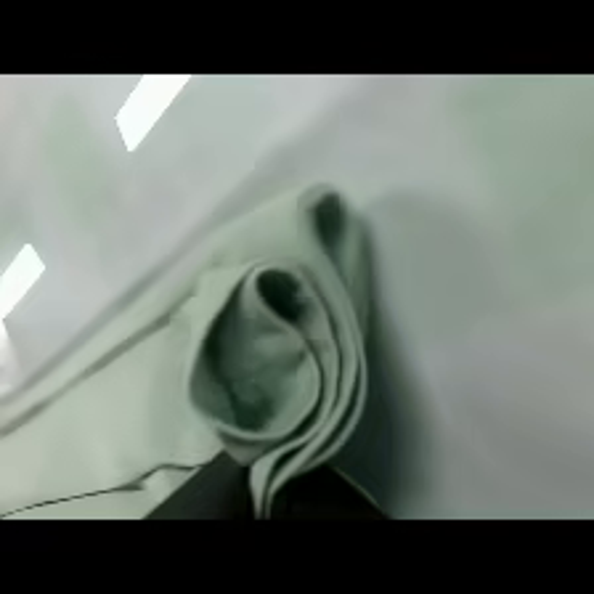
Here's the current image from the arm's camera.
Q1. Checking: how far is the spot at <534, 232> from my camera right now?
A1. 114 mm.

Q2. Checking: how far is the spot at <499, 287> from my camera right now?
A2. 122 mm.

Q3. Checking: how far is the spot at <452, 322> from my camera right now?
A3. 132 mm.

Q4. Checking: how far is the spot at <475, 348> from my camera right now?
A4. 130 mm.

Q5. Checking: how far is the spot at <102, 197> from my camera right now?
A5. 223 mm.

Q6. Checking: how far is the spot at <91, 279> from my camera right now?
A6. 248 mm.

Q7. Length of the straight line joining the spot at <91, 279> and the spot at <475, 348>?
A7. 166 mm.

